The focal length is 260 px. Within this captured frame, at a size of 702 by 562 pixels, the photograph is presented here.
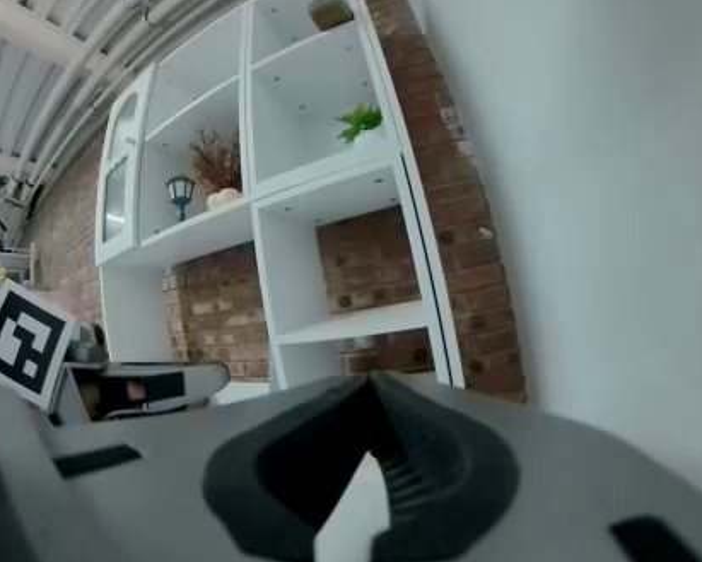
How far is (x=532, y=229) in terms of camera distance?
14.35 inches

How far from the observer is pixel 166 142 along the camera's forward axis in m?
0.605

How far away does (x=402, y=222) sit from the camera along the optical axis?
2.175 feet

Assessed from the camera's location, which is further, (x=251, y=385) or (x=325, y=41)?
(x=251, y=385)

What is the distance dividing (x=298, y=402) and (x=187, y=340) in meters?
1.092

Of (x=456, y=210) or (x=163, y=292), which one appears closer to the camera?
(x=456, y=210)

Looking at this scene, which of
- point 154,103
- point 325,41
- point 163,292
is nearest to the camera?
point 325,41

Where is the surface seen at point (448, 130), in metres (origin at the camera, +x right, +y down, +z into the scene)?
(0.272, -0.416, 0.612)

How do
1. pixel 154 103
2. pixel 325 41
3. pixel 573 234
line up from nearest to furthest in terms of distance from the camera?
pixel 573 234, pixel 325 41, pixel 154 103

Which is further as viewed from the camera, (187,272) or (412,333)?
(187,272)

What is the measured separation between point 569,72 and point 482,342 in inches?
23.72

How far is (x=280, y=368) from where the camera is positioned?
43.6cm

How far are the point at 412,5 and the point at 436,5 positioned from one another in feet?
1.099

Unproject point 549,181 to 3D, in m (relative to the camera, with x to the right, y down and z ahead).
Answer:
(0.261, -0.123, 0.268)

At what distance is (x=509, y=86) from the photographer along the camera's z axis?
0.272 m

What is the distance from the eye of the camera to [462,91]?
1.617ft

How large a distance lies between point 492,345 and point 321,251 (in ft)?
1.738

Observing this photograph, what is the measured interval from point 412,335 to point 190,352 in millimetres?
854

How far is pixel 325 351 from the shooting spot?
0.580 metres

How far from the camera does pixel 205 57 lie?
600 mm

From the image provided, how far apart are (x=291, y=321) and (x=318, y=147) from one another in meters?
0.469

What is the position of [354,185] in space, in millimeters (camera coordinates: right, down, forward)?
(5, -161, 416)

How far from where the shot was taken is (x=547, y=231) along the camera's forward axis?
31.3 cm
